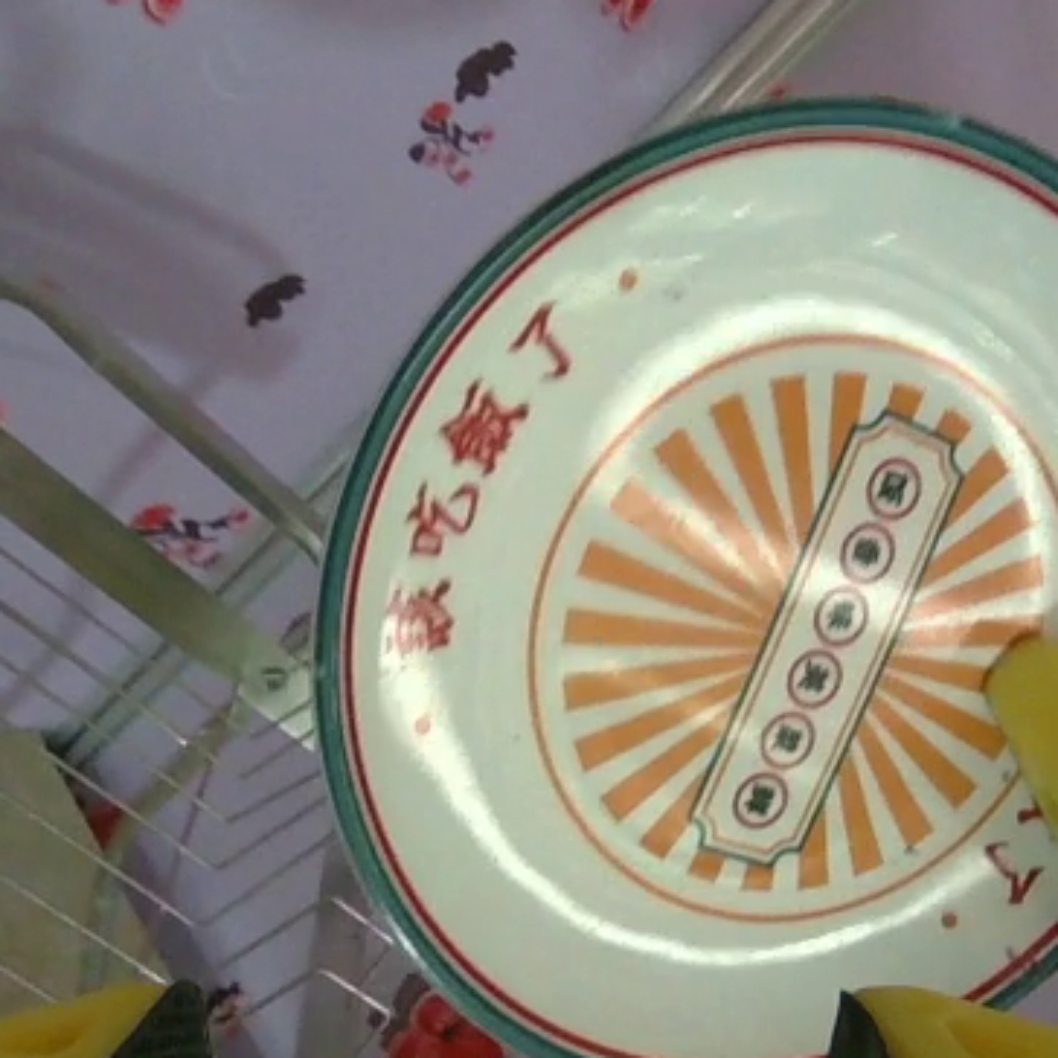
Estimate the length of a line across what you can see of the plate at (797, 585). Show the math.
True span ≈ 17.9 cm
Edge pixels: (523, 1048), (1022, 144)
Apparent span = √((1022 - 523)² + (1048 - 144)²) = 1033 px
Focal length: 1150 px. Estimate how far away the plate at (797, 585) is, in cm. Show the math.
Distance = focal length × true span / apparent span = 1150 × 17.9 / 1033 = 19.9 cm
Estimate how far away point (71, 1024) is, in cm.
8.1
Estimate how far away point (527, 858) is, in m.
0.207
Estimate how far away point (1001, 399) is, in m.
0.213
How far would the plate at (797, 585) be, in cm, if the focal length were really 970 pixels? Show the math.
Distance = focal length × true span / apparent span = 970 × 17.9 / 1033 = 16.8 cm
